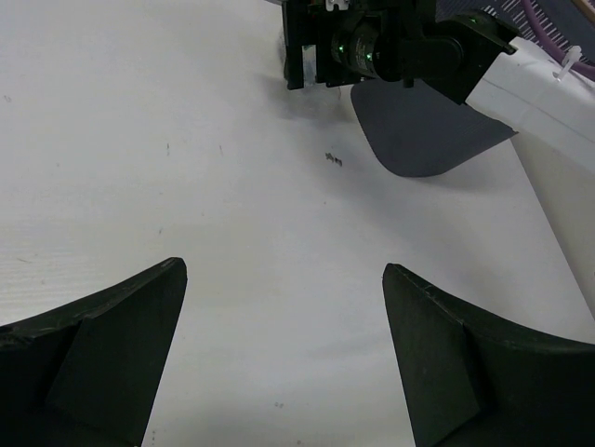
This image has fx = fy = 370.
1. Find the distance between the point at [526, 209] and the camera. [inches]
I'd estimate 29.9 in.
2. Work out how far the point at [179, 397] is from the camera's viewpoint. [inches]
I'd estimate 12.7 in.
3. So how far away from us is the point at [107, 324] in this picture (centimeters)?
Estimated at 8.9 cm.
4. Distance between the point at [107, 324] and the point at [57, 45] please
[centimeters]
Roughly 44.0 cm in a straight line.
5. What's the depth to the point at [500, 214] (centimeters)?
70.3 cm or so.
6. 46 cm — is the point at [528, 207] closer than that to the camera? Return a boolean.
false
